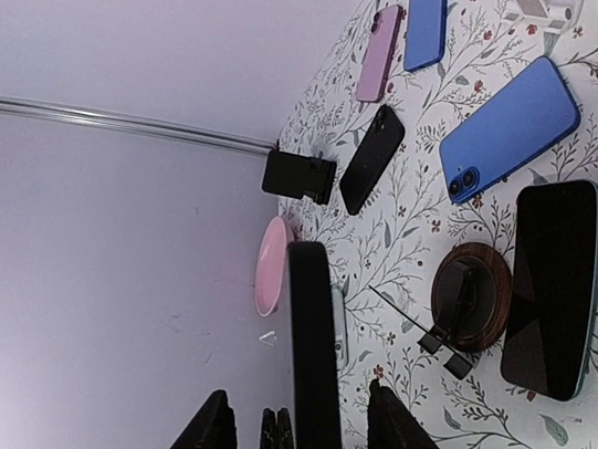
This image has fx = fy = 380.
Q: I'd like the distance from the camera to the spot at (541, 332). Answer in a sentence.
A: The camera is 0.216 metres from the spot at (541, 332).
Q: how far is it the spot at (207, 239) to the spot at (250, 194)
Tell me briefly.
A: About 0.162 metres apart.
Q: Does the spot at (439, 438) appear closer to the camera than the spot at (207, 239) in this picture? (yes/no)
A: yes
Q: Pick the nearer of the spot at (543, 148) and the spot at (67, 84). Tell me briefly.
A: Closer: the spot at (543, 148)
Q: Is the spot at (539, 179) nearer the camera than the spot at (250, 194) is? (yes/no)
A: yes
